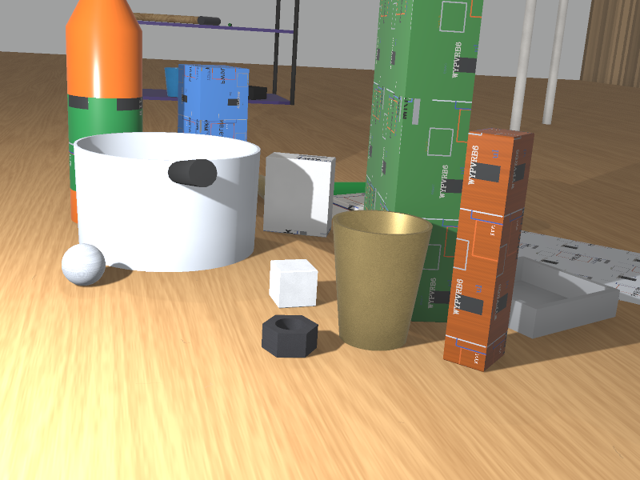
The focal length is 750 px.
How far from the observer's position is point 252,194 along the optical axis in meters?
0.81

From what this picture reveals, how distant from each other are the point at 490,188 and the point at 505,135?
3.9 cm

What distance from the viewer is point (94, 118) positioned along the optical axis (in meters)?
0.88

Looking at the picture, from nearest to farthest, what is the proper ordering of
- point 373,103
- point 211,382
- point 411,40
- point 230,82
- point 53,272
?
point 211,382
point 411,40
point 53,272
point 373,103
point 230,82

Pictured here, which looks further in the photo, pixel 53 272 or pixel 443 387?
pixel 53 272

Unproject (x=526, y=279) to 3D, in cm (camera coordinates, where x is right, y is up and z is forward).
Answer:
(21.8, -4.2, 79.2)

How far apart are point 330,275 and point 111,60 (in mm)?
359

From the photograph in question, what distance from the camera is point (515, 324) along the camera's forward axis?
0.66 m

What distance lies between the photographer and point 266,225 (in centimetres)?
93.6

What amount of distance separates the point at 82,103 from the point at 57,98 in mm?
1522

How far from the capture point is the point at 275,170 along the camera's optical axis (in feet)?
3.00

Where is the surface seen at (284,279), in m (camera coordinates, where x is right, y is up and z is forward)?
(-0.032, -0.036, 0.675)

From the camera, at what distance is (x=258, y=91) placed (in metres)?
2.53

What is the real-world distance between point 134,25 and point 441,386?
0.58 m

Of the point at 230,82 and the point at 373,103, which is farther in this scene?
the point at 230,82

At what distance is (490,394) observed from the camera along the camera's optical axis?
542 millimetres

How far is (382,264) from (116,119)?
45.1 centimetres

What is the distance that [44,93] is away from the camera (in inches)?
95.17

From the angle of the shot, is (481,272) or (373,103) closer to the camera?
(481,272)

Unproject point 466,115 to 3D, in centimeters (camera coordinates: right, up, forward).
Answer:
(12.1, 10.3, 62.3)

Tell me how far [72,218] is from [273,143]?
2.560ft

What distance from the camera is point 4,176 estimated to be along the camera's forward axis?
115.8 cm

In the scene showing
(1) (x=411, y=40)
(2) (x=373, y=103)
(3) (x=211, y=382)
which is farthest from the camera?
(2) (x=373, y=103)
